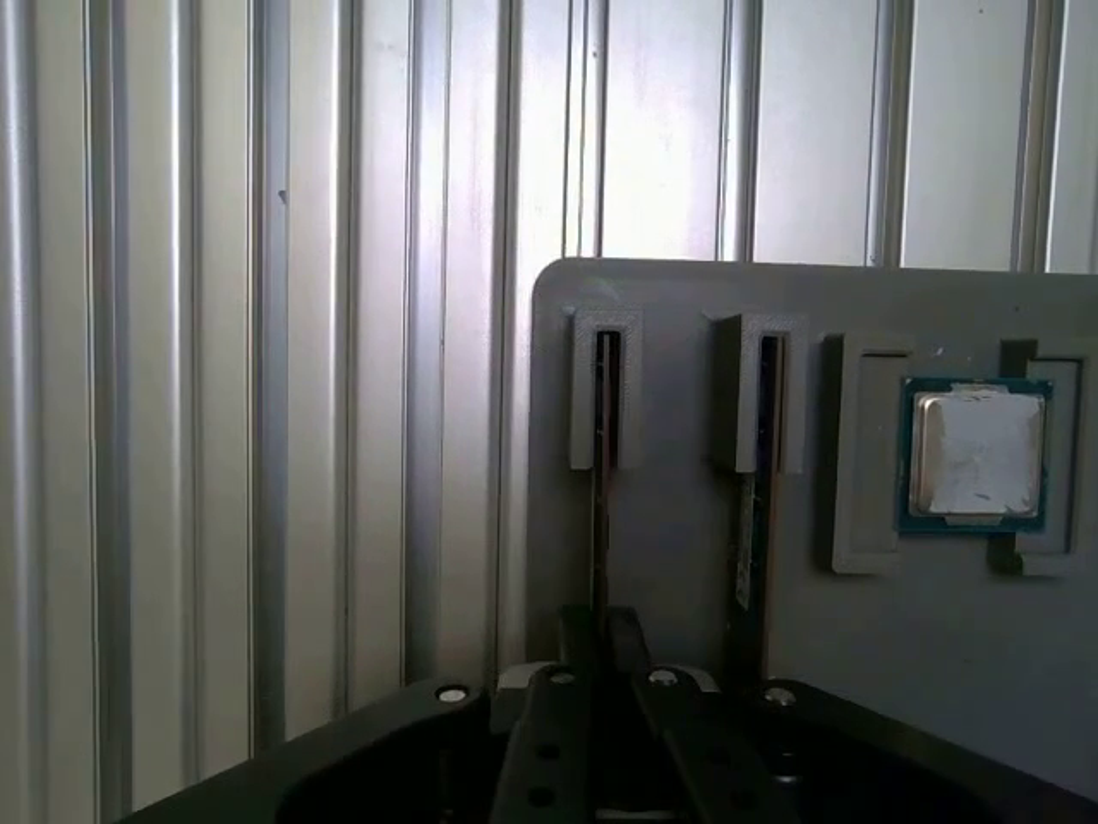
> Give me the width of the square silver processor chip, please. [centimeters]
3.1 cm.
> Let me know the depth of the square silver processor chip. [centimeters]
15.7 cm.
